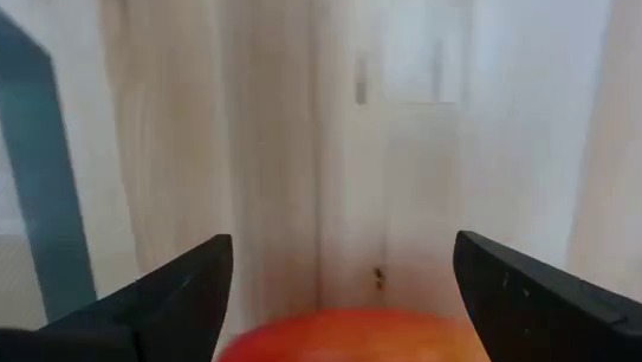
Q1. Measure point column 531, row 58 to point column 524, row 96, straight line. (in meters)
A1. 0.013 m

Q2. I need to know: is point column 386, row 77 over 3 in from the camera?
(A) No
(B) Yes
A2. B

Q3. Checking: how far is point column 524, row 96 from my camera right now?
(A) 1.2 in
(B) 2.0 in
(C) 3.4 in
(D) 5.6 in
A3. D

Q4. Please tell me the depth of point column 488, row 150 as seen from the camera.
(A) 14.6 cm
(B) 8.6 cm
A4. A

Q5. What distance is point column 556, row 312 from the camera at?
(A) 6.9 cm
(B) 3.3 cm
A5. A

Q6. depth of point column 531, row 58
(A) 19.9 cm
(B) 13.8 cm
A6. B

